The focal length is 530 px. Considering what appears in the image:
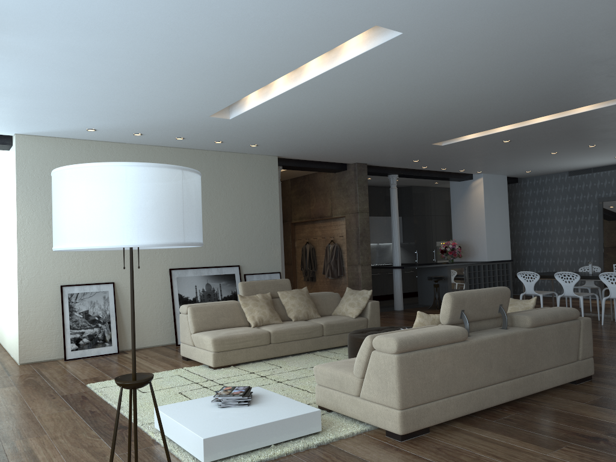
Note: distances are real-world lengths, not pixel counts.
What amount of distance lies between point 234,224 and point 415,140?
320 cm

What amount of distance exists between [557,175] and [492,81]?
8.48 metres

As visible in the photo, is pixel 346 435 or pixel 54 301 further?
pixel 54 301

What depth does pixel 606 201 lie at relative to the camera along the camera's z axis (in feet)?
39.2

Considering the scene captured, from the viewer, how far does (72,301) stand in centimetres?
720

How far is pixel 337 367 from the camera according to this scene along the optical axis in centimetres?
422

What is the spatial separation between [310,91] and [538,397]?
3.63 metres

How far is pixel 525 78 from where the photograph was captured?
5.45 metres

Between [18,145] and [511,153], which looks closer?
[18,145]

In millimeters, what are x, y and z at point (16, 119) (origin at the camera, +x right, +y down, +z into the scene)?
(-3428, -1313, 6275)

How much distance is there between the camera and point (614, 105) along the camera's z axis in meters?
6.68

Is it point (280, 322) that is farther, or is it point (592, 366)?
point (280, 322)

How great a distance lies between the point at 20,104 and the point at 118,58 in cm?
189

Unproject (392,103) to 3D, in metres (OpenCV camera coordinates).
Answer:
(0.98, -1.48, 6.18)

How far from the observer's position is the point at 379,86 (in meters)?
5.55

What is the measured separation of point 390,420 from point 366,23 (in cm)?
287

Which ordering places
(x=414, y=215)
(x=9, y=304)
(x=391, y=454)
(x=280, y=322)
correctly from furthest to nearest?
(x=414, y=215)
(x=9, y=304)
(x=280, y=322)
(x=391, y=454)

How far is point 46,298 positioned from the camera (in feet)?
23.2

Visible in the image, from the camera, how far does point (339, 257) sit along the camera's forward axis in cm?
1077

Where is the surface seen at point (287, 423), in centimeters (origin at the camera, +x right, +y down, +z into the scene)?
(-14, 131, 363)

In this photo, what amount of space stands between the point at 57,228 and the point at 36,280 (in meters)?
5.28

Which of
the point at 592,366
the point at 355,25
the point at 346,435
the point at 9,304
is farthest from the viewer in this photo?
the point at 9,304

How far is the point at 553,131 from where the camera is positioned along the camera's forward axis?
8.08m
